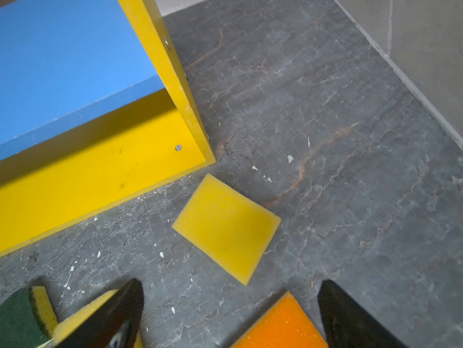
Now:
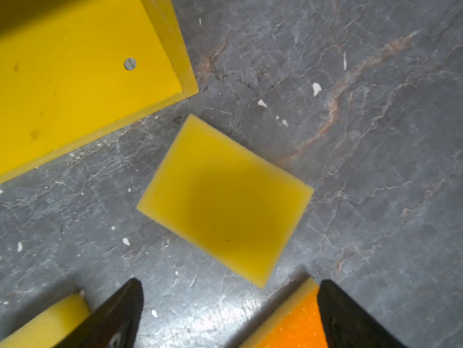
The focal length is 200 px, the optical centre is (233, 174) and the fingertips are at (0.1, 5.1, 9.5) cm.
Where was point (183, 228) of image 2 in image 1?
[197, 239]
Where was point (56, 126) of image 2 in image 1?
[134, 181]
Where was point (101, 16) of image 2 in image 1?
[166, 124]
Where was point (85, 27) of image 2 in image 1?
[157, 130]
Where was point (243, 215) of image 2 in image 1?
[235, 234]
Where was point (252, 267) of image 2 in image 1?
[239, 267]
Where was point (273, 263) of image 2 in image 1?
[253, 266]
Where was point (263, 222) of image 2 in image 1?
[248, 239]
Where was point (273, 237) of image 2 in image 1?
[253, 247]
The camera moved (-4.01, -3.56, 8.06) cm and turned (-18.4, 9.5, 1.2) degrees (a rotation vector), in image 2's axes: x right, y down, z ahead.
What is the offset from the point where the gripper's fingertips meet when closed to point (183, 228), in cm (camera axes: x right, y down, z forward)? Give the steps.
In image 1: (197, 239)
Lens distortion: small
With the camera's turn undone = (197, 239) rotated by (18.4, -9.5, -1.2) degrees = (165, 175)
Disparity in y = 175 - 228 = -53 px
Pixels from centre = 175 - 174 = 1 px
Depth = (focal length × move down - pixels from centre × move ahead) / disparity = (200 × (-3.56) - 1 × 8.06) / (-53) = (-712 - 8.06) / (-53) = -720.06 / (-53) = 13.6 cm
Right of the camera ≈ -3.4 cm
Down from the camera ≈ 3.4 cm
From the fingertips = (right, down, depth) - fingertips = (-3.4, 3.4, 13.6) - (0.1, 5.1, 9.5) = (-3.5, -1.7, 4.1) cm
Would the fingertips close on that exact spot? no
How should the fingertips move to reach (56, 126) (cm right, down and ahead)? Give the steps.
In image 1: (134, 181)
Lens distortion: small
With the camera's turn undone = (134, 181) rotated by (18.4, -9.5, -1.2) degrees = (82, 115)
Disparity in x = 82 - 56 = 26 px
Pixels from centre = 82 - 233 = -151 px
Depth = (focal length × move right - pixels from centre × move ahead) / disparity = (200 × (-4.01) - (-151) × 8.06) / 26 = (-802 - (-1217.06)) / 26 = 415.06 / 26 = 16.0 cm
Right of the camera ≈ -14.2 cm
Down from the camera ≈ -3.5 cm
From the fingertips = (right, down, depth) - fingertips = (-14.2, -3.5, 16.0) - (0.1, 5.1, 9.5) = (-14.3, -8.6, 6.5) cm
Would the fingertips close on that exact spot? no
